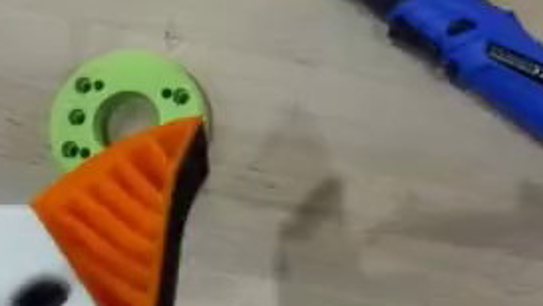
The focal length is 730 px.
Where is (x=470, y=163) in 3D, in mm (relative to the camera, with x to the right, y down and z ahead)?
(120, 7, 430)

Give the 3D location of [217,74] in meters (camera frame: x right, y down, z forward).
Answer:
(-0.032, -0.049, 0.451)

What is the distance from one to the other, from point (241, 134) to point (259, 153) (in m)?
0.016

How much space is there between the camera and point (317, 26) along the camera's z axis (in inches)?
17.71

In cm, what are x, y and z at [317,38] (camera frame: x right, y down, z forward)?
(2.9, -7.1, 44.9)

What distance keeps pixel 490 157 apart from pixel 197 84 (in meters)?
0.181

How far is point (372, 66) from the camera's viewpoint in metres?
0.443

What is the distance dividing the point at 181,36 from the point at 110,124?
0.068m

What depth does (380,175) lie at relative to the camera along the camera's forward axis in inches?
17.11

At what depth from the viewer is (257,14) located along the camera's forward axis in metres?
0.454

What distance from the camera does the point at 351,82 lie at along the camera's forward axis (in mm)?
443

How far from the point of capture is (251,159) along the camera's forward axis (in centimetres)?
44.3

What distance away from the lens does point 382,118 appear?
43.9 centimetres

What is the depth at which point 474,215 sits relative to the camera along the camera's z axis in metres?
0.426

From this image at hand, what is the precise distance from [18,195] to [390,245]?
0.221 metres

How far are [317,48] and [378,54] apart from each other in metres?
0.038

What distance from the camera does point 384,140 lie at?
1.433 feet

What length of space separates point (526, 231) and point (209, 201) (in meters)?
0.188
